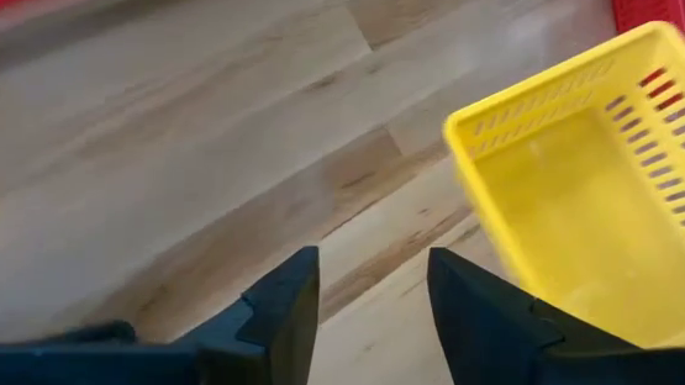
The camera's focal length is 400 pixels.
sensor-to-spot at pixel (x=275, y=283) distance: 3.2 inches.
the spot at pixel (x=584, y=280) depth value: 11.0 inches.
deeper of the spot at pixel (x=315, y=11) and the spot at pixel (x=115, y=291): The spot at pixel (x=315, y=11).
